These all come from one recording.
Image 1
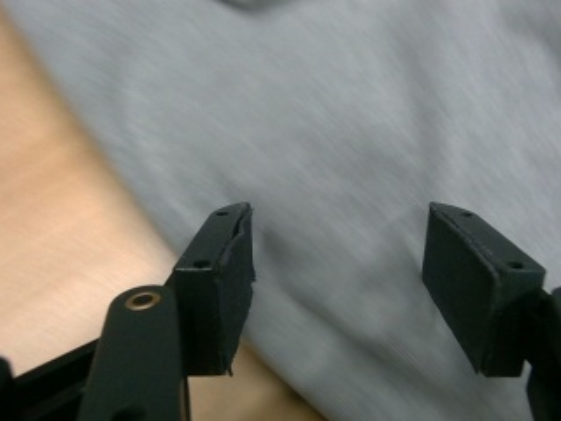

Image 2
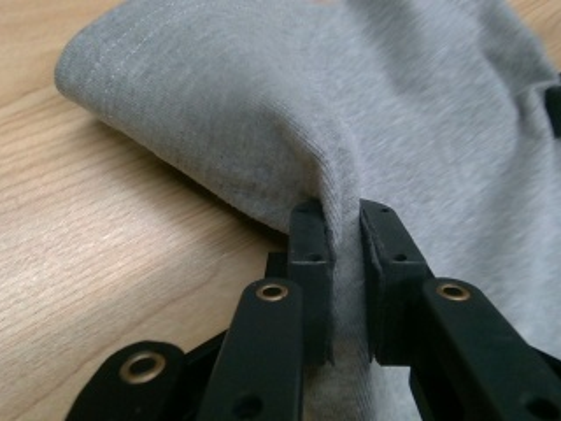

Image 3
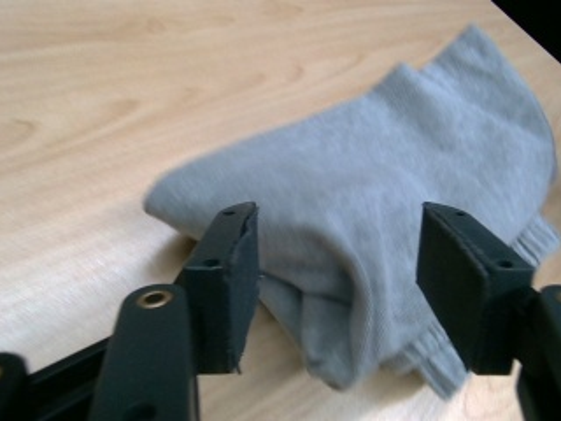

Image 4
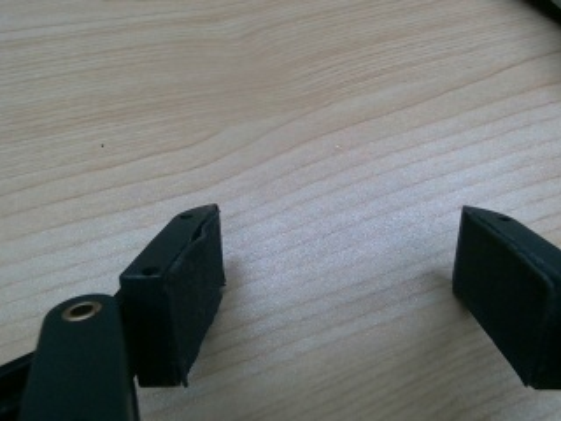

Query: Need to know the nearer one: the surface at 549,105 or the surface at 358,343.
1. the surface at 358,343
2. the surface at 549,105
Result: 1
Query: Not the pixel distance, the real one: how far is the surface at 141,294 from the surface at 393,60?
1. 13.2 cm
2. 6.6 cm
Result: 1
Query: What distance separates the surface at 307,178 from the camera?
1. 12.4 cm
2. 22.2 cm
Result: 1
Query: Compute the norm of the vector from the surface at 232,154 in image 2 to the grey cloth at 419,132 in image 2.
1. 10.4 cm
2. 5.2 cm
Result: 1
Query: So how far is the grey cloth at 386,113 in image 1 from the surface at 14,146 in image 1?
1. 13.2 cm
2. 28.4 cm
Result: 1
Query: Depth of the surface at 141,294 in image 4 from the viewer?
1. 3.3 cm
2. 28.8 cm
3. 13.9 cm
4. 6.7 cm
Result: 4
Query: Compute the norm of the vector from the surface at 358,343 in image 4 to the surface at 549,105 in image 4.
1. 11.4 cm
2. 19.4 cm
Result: 1
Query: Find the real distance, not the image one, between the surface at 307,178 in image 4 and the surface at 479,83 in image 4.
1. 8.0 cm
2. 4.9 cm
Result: 1
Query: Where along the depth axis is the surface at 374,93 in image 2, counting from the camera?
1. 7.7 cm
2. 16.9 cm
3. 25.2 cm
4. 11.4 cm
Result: 2
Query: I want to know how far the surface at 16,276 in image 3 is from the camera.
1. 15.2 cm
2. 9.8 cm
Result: 1
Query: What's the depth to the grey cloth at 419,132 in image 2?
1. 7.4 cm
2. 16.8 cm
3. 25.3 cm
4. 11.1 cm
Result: 2
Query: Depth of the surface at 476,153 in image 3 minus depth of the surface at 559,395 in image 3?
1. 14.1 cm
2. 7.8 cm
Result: 1
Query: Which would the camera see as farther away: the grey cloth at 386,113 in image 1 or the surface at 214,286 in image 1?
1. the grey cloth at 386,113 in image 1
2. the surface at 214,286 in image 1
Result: 1
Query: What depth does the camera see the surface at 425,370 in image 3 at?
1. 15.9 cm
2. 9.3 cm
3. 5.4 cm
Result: 1
